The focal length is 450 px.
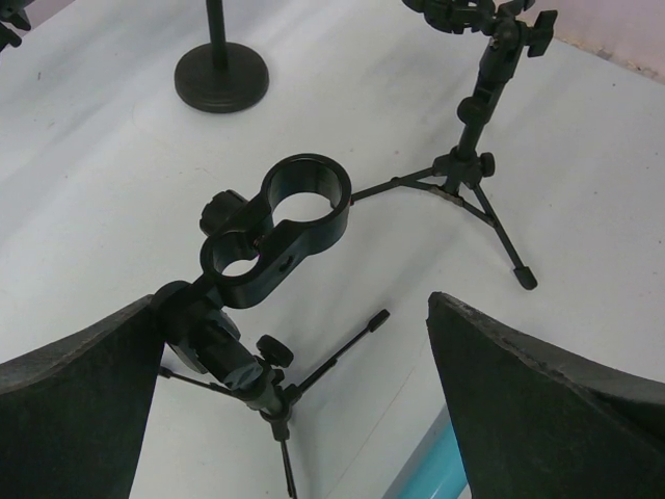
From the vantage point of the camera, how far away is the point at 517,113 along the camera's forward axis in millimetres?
500

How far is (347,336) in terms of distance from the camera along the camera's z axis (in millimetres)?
397

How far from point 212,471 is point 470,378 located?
30.5 centimetres

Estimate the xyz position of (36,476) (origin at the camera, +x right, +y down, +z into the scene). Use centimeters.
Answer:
(-5.0, 3.8, 7.1)

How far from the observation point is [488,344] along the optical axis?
4.17 inches

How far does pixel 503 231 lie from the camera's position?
40.2 cm

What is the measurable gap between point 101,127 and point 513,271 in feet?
1.56

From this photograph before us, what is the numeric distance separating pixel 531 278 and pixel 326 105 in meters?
0.28

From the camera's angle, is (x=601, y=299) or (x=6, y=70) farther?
(x=6, y=70)

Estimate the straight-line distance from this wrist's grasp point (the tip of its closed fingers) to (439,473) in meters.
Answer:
0.24

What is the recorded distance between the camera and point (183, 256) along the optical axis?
433 mm

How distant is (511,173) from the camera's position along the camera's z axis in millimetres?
467

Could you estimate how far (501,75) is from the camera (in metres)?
0.30

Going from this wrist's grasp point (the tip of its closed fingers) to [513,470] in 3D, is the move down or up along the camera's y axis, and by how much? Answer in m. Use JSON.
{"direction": "down", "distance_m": 0.028}

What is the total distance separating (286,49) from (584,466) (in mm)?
567

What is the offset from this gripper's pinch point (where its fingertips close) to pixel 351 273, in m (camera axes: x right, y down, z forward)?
(0.029, 0.005, 0.273)

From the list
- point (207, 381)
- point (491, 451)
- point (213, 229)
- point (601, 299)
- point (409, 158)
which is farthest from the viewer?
point (409, 158)

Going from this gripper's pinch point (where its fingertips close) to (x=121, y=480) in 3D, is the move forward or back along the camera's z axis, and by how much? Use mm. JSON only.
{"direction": "back", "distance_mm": 43}

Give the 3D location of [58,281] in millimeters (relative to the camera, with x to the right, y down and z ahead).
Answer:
(-274, 32, 425)

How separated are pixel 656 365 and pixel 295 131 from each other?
0.40 m

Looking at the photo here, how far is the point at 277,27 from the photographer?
0.57 meters

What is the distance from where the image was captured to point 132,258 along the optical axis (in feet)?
1.42

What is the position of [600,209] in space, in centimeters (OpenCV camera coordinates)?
(25.5, -3.8, 44.7)

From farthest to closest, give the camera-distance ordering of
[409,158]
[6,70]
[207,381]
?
[6,70]
[409,158]
[207,381]

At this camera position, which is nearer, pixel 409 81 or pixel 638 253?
pixel 638 253

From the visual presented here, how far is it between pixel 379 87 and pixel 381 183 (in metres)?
0.13

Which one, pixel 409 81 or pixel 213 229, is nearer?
pixel 213 229
